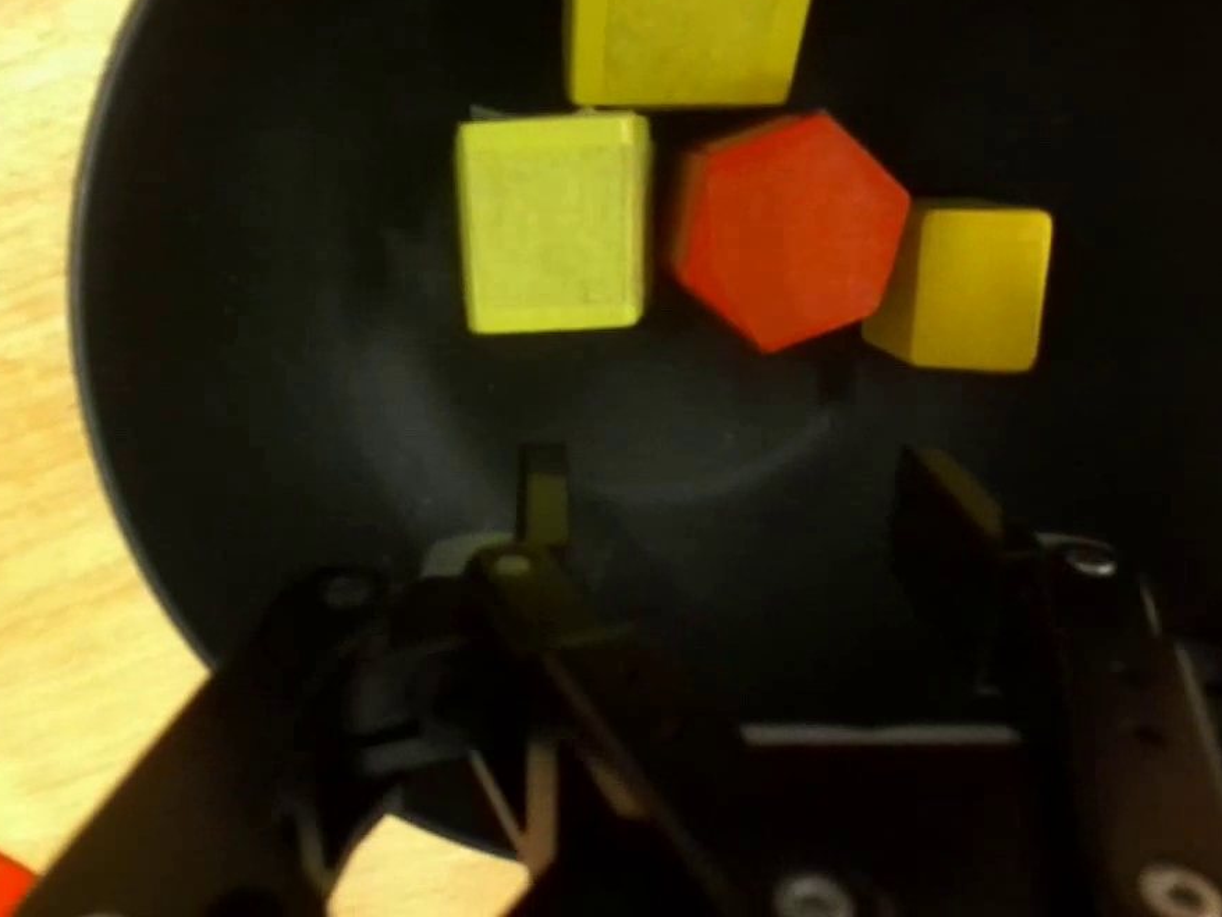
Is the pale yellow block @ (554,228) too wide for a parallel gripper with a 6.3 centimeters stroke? No.
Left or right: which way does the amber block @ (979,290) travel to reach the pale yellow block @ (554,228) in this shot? Left.
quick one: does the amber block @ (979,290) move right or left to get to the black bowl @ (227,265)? Left.
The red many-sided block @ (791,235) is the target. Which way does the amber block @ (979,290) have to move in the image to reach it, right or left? Left.
